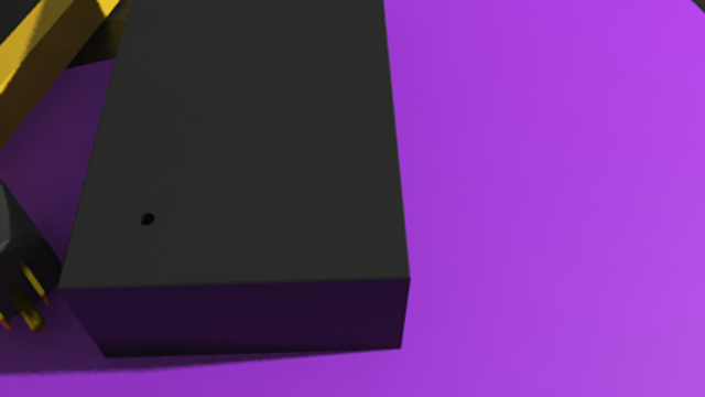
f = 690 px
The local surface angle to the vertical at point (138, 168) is 90°.
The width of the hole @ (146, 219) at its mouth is 0.2 inches.
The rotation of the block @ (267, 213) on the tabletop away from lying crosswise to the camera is 88°.
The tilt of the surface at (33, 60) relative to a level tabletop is 90°.
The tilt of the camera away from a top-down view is 37°.
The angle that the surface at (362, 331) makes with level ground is 90°.
